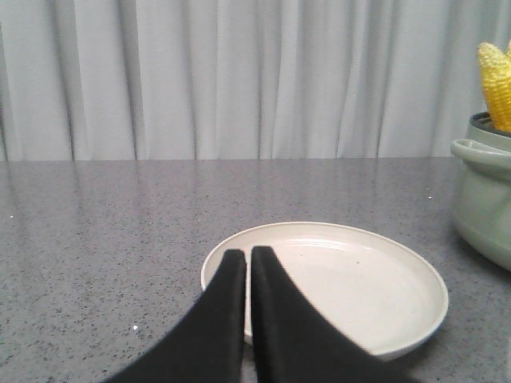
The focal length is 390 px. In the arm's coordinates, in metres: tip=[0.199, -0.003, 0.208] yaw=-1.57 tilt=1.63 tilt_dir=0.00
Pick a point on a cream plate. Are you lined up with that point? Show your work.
Cream plate: pixel (377, 290)
Spot straight below the gripper: below the picture
Gap right in the picture ≈ 0.114 m
Gap up in the picture ≈ 0.181 m
Picture right, in the arm's axes = (cos(yaw), sin(yaw)) = (cos(-1.57), sin(-1.57)) = (0.001, -1.000)
Picture up, in the arm's axes = (-sin(yaw), cos(yaw)) = (1.000, 0.001)
Move = gap right × picture right + gap up × picture up = 0.114 × (0.001, -1.000) + 0.181 × (1.000, 0.001) = (0.181, -0.114) m
Target = tip + move = (0.199, -0.003) + (0.181, -0.114) = (0.380, -0.117) m
Length of the move = √(0.181² + (-0.114)²) = 0.214 m
Lined up (within 0.02 m)? 0.214 ≥ 0.02, so no
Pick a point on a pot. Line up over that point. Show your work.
Pot: pixel (481, 207)
Spot straight below the gripper: below the picture
Gap right in the picture ≈ 0.221 m
Gap up in the picture ≈ 0.230 m
Picture right, in the arm's axes = (cos(yaw), sin(yaw)) = (cos(-1.57), sin(-1.57)) = (0.001, -1.000)
Picture up, in the arm's axes = (-sin(yaw), cos(yaw)) = (1.000, 0.001)
Move = gap right × picture right + gap up × picture up = 0.221 × (0.001, -1.000) + 0.230 × (1.000, 0.001) = (0.230, -0.221) m
Target = tip + move = (0.199, -0.003) + (0.230, -0.221) = (0.429, -0.224) m
Length of the move = √(0.230² + (-0.221)²) = 0.319 m
Lined up already (within 0.02 m)? 0.319 ≥ 0.02, so no
